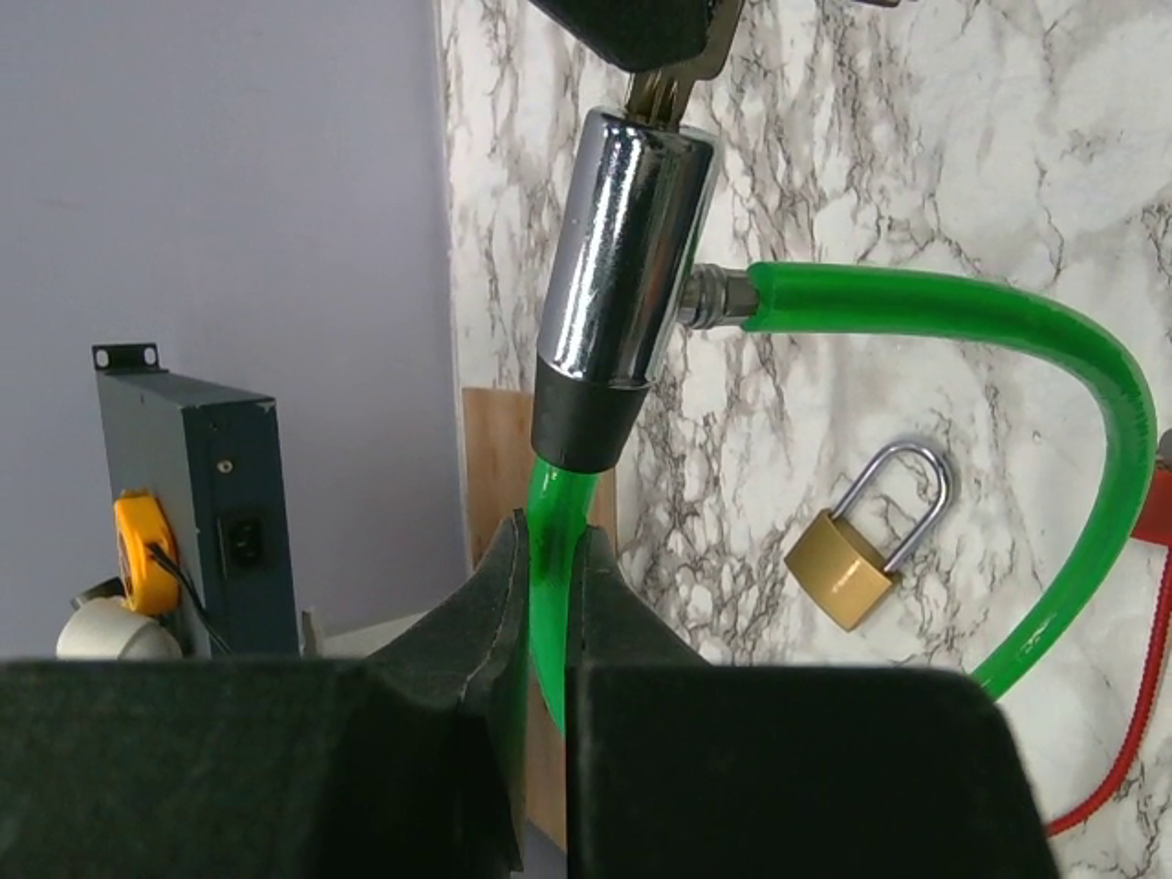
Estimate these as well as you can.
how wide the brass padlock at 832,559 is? 4.6 cm
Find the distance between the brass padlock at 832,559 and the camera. Maybe 40.8 cm.
